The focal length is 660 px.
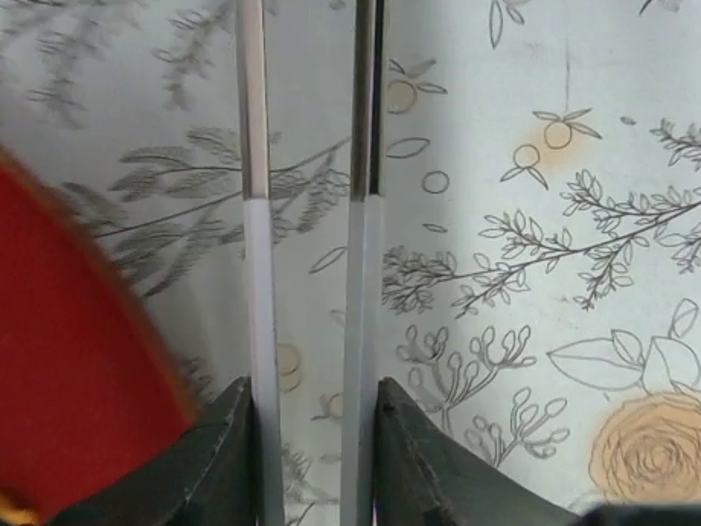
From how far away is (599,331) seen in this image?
175mm

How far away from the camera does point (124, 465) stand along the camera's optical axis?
17.2 centimetres

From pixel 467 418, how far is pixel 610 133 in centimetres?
8.1

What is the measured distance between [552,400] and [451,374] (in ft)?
0.093

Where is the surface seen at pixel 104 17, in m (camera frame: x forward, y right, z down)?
(0.158, -0.059, -0.059)

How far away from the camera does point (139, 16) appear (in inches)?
6.25

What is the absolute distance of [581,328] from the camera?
0.572 ft

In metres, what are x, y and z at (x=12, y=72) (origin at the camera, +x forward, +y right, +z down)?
(0.160, -0.083, -0.047)

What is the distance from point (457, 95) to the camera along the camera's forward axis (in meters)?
0.164

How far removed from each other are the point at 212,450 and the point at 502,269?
100 millimetres

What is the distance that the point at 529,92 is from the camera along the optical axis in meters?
0.164

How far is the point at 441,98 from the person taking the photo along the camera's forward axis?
16.4 cm

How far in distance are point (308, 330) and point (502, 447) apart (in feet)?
0.206

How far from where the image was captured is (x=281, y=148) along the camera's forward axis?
16.5 centimetres

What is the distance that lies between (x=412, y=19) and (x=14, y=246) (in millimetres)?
112

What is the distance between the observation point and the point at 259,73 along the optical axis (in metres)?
0.159

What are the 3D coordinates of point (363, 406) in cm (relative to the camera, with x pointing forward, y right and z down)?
(16.4, 0.3, 3.6)

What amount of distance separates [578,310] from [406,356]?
46 millimetres
